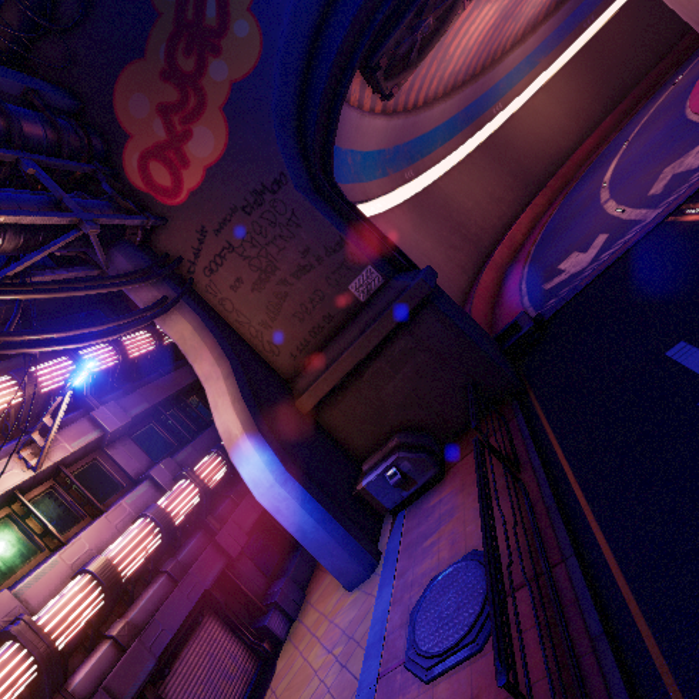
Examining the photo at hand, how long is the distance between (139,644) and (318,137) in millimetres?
14663

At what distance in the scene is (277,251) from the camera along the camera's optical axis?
13355 millimetres

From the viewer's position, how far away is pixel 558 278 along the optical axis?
18.5 metres

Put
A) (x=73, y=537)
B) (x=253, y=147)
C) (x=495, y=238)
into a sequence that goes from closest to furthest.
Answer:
1. (x=73, y=537)
2. (x=253, y=147)
3. (x=495, y=238)

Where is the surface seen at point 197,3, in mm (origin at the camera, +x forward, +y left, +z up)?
(12038, 4239, 9633)

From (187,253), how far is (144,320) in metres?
3.88

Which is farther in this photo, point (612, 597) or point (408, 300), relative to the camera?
point (408, 300)

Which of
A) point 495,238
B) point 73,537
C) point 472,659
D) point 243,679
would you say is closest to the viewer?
point 472,659

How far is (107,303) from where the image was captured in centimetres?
1654

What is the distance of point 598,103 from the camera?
1673 inches

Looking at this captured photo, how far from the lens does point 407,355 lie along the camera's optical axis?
1289cm

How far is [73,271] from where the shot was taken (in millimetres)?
12023

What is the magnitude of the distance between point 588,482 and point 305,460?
22.2ft

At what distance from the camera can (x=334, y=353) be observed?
1346 cm

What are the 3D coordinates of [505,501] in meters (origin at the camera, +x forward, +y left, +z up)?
(8.74, -2.87, -2.79)

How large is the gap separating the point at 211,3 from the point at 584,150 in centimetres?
3849

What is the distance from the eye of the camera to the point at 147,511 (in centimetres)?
1077

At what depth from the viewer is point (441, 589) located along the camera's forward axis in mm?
7998

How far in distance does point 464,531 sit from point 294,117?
12.6m

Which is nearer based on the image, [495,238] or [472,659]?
[472,659]

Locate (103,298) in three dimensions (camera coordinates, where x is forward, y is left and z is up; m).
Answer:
(16.44, 9.13, 1.90)

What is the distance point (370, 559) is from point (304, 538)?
159 centimetres
